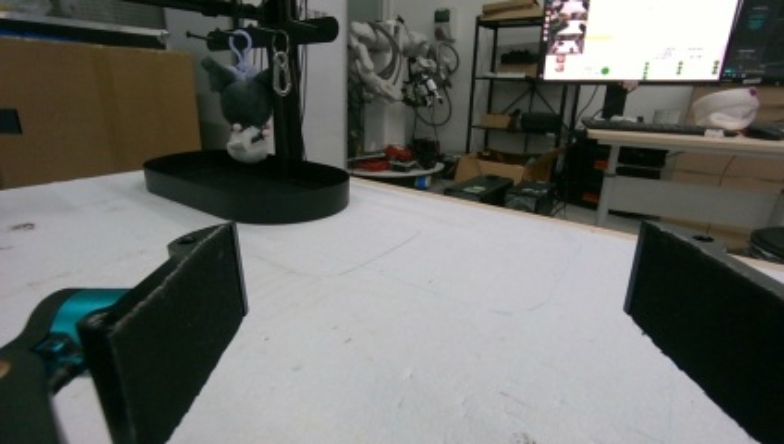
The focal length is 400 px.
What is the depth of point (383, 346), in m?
0.217
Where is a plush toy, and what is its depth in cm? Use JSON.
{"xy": [243, 86], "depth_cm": 48.7}
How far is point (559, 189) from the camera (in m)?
2.769
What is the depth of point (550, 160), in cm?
261.8
